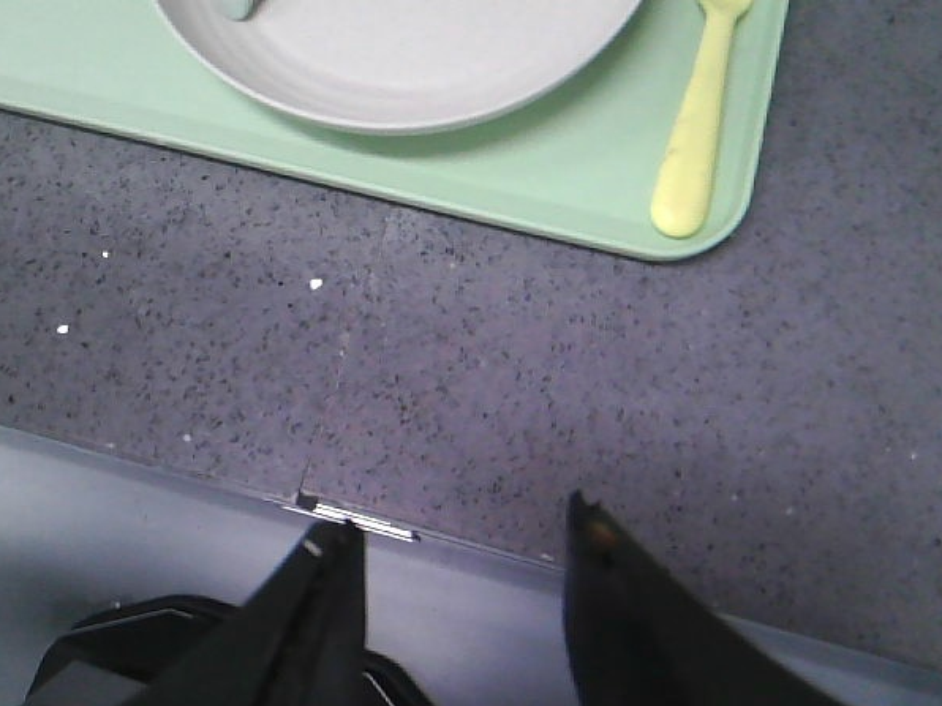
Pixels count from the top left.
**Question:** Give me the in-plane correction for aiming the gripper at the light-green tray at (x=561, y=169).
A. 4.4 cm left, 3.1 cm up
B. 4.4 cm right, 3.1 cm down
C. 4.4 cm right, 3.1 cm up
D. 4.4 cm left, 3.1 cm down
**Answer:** C

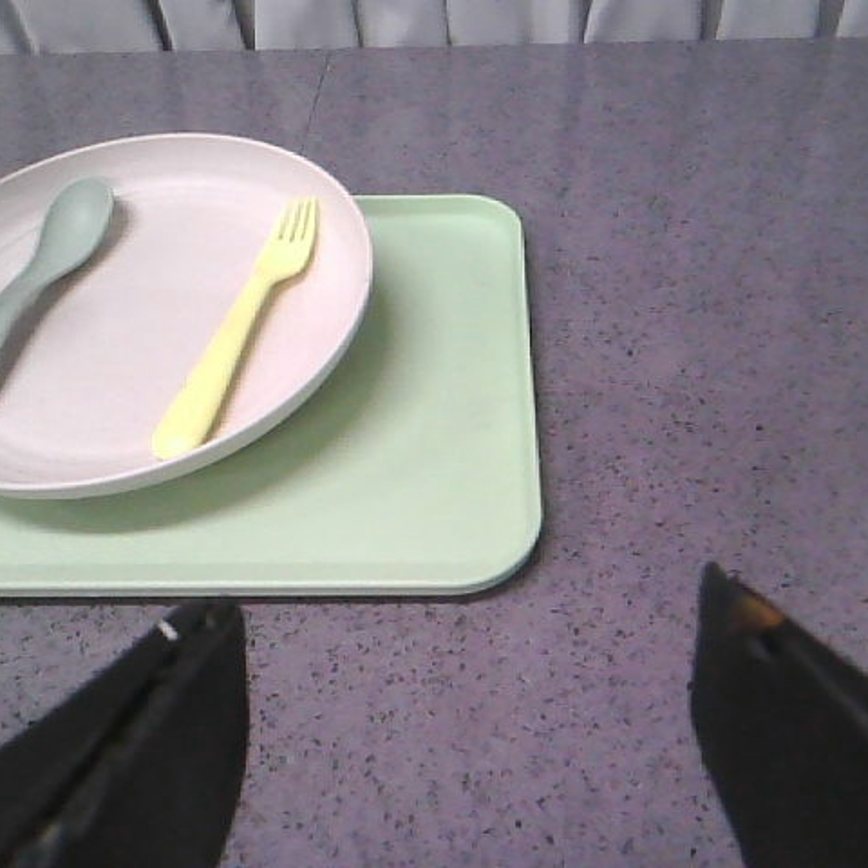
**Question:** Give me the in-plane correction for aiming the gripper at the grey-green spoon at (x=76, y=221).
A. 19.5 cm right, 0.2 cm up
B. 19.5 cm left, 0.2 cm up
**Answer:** B

